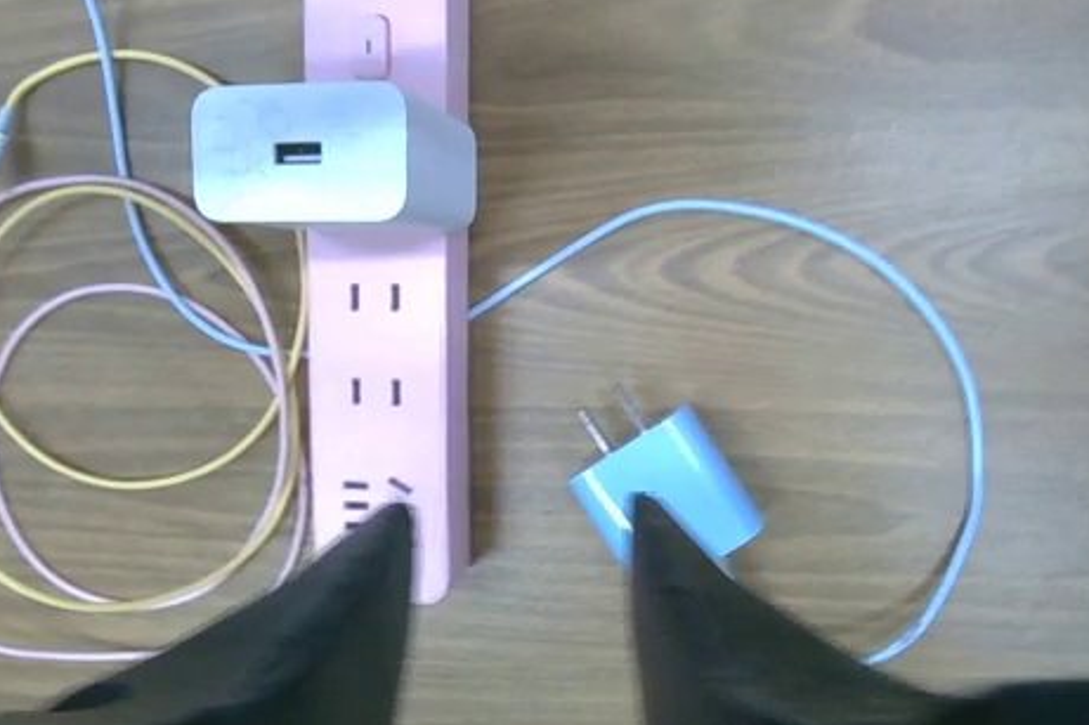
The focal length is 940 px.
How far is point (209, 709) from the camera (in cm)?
7.0
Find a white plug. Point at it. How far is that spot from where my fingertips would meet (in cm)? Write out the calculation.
Where the fingertips would meet: at (519, 524), depth ≈ 14.9 cm
White plug: at (289, 154), depth ≈ 21.6 cm
Ahead = object depth - fingertip depth = 21.6 - 14.9 = 6.7 cm
Right of the fingertips ≈ -5.6 cm
Down from the fingertips ≈ -7.7 cm
Distance = √(ahead² + right² + down²) = √(6.7² + (-5.6)² + (-7.7)²) = 11.6 cm
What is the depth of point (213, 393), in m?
0.32
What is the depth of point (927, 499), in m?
0.28
